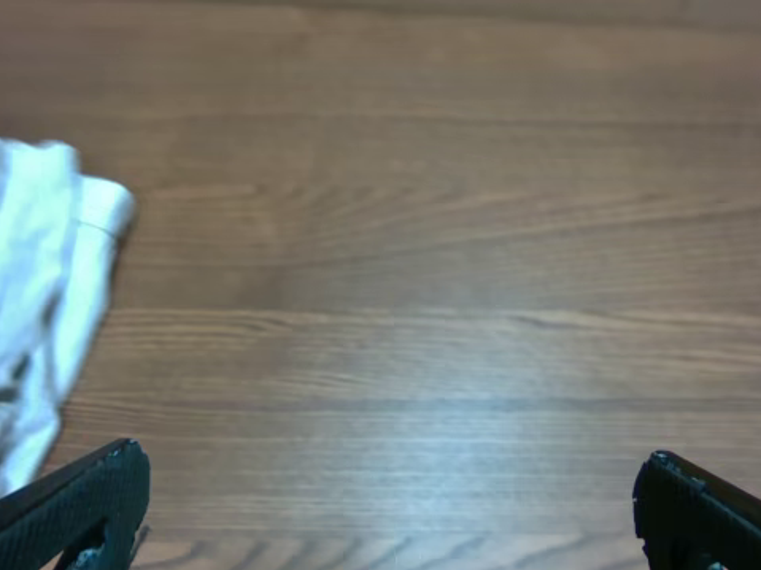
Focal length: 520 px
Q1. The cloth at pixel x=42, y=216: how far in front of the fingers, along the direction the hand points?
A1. 27.1 cm

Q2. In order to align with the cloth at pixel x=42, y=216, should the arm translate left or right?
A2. Left

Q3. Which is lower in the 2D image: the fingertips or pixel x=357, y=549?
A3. Pixel x=357, y=549

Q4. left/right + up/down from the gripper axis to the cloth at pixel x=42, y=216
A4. Left by 24.7 cm, down by 4.1 cm

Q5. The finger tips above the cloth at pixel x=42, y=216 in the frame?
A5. No

